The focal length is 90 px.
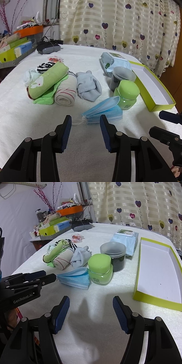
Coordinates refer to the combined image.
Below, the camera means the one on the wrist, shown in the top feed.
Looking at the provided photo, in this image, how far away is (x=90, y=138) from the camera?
0.142 metres

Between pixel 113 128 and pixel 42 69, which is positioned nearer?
pixel 113 128

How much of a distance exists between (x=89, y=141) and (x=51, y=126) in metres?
0.080

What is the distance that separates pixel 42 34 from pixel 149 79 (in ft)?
3.230

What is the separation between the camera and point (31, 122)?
0.465 ft

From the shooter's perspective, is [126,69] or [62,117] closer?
[62,117]

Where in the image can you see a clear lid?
(121, 78)

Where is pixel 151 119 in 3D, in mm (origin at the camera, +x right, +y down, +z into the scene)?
(171, 76, 188)

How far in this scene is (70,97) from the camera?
16.8 cm

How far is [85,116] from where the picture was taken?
0.148 metres

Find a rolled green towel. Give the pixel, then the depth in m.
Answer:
(47, 81), 0.170 m

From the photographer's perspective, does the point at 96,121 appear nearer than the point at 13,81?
Yes

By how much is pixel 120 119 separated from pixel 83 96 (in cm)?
9.9

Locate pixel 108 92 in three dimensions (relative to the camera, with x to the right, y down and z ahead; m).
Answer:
(0.049, 0.002, 0.245)

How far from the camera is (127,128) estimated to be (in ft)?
0.541

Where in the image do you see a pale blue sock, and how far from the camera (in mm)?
(89, 88), 200 mm

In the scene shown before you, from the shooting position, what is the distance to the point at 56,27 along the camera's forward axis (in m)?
0.634

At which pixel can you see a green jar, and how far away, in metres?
[126,95], 0.169 metres

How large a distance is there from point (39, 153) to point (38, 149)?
0.080 m

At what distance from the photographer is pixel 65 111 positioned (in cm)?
17.8

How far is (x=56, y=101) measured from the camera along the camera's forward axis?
17.8cm
